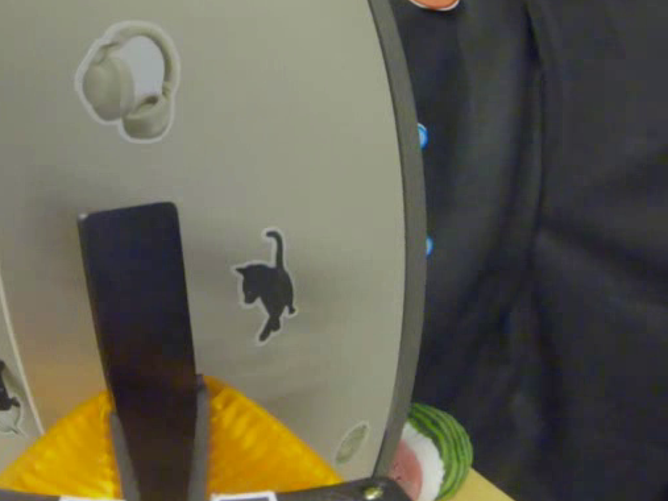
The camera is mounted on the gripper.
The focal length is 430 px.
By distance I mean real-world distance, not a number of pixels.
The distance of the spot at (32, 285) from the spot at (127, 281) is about 35 millimetres.
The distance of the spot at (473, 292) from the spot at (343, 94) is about 728 millimetres.
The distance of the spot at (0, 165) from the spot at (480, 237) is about 827 millimetres.
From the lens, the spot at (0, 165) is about 94 millimetres away.
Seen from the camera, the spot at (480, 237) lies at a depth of 819 millimetres.
